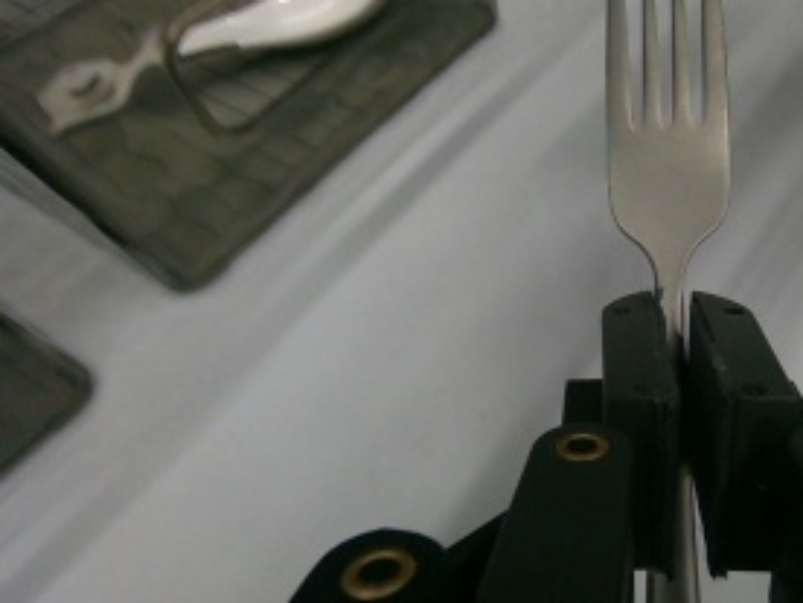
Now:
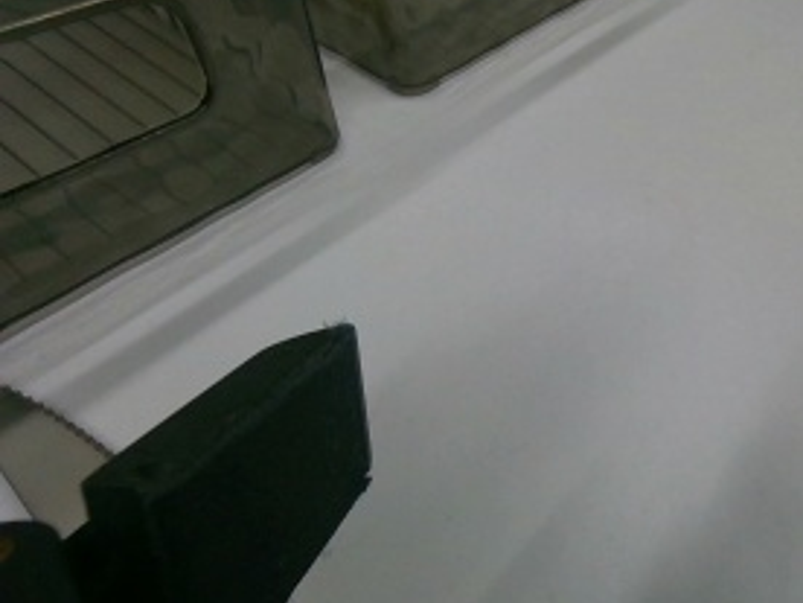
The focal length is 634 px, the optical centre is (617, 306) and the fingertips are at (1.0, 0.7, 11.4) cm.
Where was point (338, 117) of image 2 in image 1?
[89, 358]
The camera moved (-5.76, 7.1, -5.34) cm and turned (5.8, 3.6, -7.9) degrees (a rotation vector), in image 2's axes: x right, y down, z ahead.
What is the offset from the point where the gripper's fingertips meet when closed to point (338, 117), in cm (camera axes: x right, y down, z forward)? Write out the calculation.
In image 1: (89, 358)
Lens distortion: small
Without the rotation = (89, 358) rotated by (-5.8, -3.6, 7.9) degrees = (6, 347)
Disparity in x = 6 - 338 = -332 px
Pixels from centre = 6 - 617 = -611 px
Depth = (focal length * move right - pixels from centre * move ahead) / disparity = (634 * (-5.76) - (-611) * (-5.34)) / (-332) = (-3651.84 - 3262.74) / (-332) = -6914.58 / (-332) = 20.8 cm
Right of the camera = (x - centre x) * depth / focal length = (338 - 617) * 20.8 / 634 = -9.2 cm
Down from the camera = (y - centre y) * depth / focal length = (117 - 306) * 20.8 / 634 = -6.2 cm
Offset = (right, down, depth) - fingertips = (-9.2, -6.2, 20.8) - (1.0, 0.7, 11.4) = (-10.2, -6.9, 9.4) cm
Would the fingertips close on that exact spot? no
